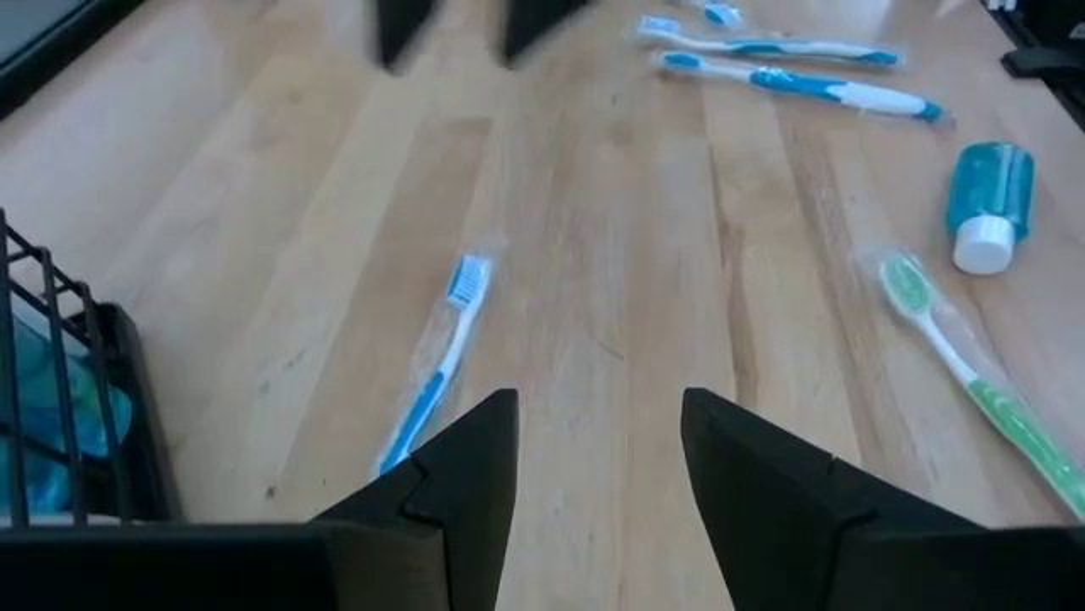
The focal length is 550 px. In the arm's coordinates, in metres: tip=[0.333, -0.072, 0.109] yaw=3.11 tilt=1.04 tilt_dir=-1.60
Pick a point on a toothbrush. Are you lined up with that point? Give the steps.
Toothbrush: at (906, 285)
Spot straight below the gripper: (574, 566)
Offset right in the picture ~ 0.155 m
Offset up in the picture ~ 0.115 m
Picture right, in the arm's axes = (cos(yaw), sin(yaw)) = (cos(3.11), sin(3.11)) = (-1.000, 0.032)
Picture up, in the arm's axes = (-sin(yaw), cos(yaw)) = (-0.032, -1.000)
Move = offset right * picture right + offset up * picture up = 0.155 * (-1.000, 0.032) + 0.115 * (-0.032, -1.000) = (-0.159, -0.110) m
Goal = tip + move = (0.333, -0.072) + (-0.159, -0.110) = (0.174, -0.182) m
Distance to move = sqrt((-0.159)**2 + (-0.110)**2) = 0.193 m
Lined up (within 0.02 m)? 0.193 >= 0.02, so no
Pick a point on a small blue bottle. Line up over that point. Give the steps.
Small blue bottle: at (989, 209)
Spot straight below the gripper: (574, 566)
Offset right in the picture ~ 0.209 m
Offset up in the picture ~ 0.158 m
Picture right, in the arm's axes = (cos(yaw), sin(yaw)) = (cos(3.11), sin(3.11)) = (-1.000, 0.032)
Picture up, in the arm's axes = (-sin(yaw), cos(yaw)) = (-0.032, -1.000)
Move = offset right * picture right + offset up * picture up = 0.209 * (-1.000, 0.032) + 0.158 * (-0.032, -1.000) = (-0.214, -0.151) m
Goal = tip + move = (0.333, -0.072) + (-0.214, -0.151) = (0.119, -0.223) m
Distance to move = sqrt((-0.214)**2 + (-0.151)**2) = 0.262 m
Lined up before moving (within 0.02 m)? 0.262 >= 0.02, so no
